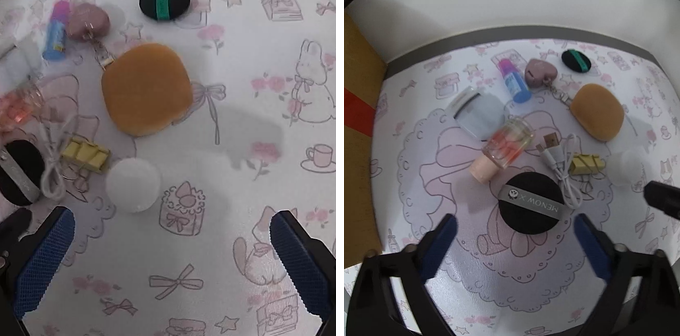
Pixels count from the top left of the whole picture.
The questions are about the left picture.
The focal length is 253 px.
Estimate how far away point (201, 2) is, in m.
0.170
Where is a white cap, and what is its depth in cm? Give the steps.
Position in the image: (133, 185)
Edges: (105, 187), (161, 183)
Apparent size = √((161 - 105)² + (187 - 183)²) = 56 px
Actual size ≈ 3.7 cm
Distance from the camera = focal length · actual size / apparent size = 253 · 3.7 / 56 = 16.7 cm
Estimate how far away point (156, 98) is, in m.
0.154
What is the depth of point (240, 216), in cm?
16.0
